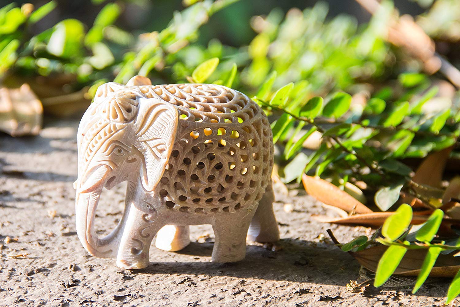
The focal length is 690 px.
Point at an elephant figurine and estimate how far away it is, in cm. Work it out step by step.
Position in the image: (174, 168)
Edges: (78, 158), (270, 179)
Span in pixels = √((270 - 78)² + (179 - 158)²) = 193 px
Physical span ≈ 8.2 cm
Depth = focal length · physical span / span in pixels = 690 · 8.2 / 193 = 29.3 cm
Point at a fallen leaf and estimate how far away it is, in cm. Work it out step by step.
Position in the image: (383, 215)
Edges: (311, 215), (459, 224)
Span in pixels = √((459 - 311)² + (224 - 215)²) = 148 px
Physical span ≈ 7.3 cm
Depth = focal length · physical span / span in pixels = 690 · 7.3 / 148 = 34.0 cm
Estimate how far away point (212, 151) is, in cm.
29.2
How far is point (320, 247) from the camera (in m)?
0.336
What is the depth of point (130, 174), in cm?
29.8
